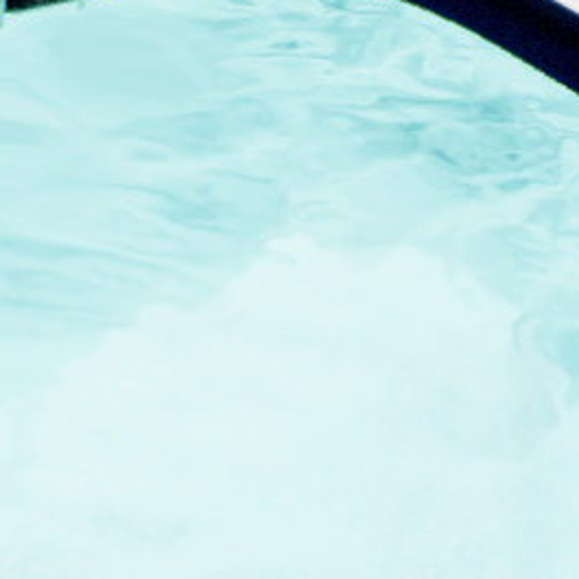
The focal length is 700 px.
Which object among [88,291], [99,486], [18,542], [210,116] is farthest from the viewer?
[210,116]

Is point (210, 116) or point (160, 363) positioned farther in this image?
point (210, 116)

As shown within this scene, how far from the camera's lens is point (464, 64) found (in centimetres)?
718

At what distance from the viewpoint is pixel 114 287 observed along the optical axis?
5985 millimetres

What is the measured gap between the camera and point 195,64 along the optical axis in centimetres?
704

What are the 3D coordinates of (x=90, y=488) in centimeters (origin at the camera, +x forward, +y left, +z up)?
(497, 125, -120)

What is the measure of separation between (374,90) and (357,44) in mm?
623

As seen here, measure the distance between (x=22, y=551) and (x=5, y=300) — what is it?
72.6 inches

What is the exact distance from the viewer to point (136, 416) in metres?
5.35

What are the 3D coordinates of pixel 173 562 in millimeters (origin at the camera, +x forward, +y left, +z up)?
(4841, 689, -1598)

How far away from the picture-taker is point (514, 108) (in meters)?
7.11

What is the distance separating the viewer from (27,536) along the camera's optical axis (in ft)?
15.4

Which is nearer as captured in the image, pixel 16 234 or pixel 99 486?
pixel 99 486

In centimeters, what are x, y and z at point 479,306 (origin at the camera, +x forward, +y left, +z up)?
(701, -189, -13)

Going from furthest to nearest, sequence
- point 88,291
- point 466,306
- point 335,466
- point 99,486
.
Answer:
point 466,306, point 88,291, point 335,466, point 99,486

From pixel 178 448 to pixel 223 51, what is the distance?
401 cm

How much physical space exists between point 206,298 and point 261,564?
211 cm

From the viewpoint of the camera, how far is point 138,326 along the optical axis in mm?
5817

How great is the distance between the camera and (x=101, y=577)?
468 cm

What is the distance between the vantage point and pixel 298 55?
749 cm

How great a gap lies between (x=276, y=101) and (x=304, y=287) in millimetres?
2585

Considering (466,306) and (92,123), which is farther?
(466,306)

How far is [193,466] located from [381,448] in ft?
4.73
